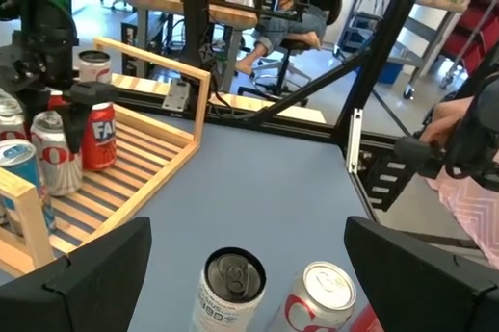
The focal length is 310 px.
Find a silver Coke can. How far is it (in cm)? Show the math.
Position in the image: (59, 162)
Edges: (45, 111), (71, 193)
Size in the image = sqrt((71 - 45)^2 + (193 - 111)^2) = 86 px
Physical size ≈ 13.0 cm
Distance = focal length * physical size / size in the image = 310 * 13.0 / 86 = 46.9 cm
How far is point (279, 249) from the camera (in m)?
0.508
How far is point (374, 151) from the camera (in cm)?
80.4
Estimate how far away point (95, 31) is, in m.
3.061
